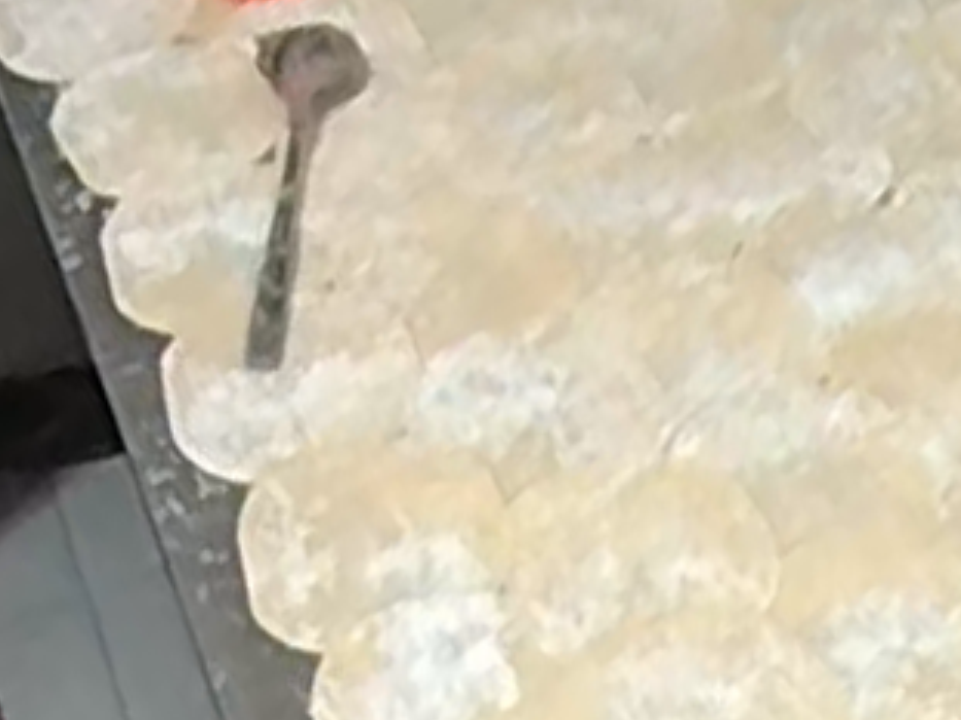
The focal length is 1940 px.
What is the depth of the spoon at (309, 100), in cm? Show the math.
Edge pixels: (289, 27), (276, 370)
Real size parallel to the image plane: about 12.5 cm
Apparent size = sqrt((289 - 276)^2 + (370 - 27)^2) = 343 px
Distance from the camera = focal length * real size / apparent size = 1940 * 12.5 / 343 = 70.7 cm
